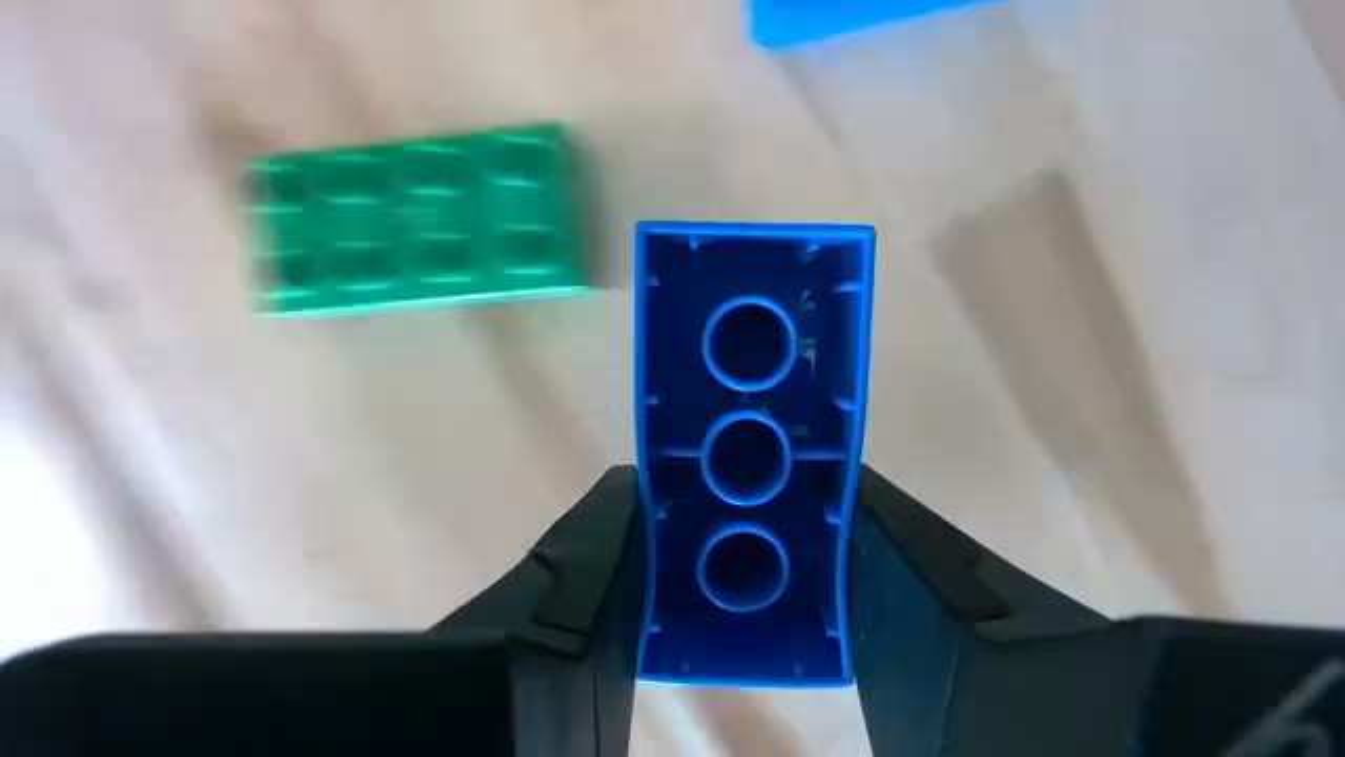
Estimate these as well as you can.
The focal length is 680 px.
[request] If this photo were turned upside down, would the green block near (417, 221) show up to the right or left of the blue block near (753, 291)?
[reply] right
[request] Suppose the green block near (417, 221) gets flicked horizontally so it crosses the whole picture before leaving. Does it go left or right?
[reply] right
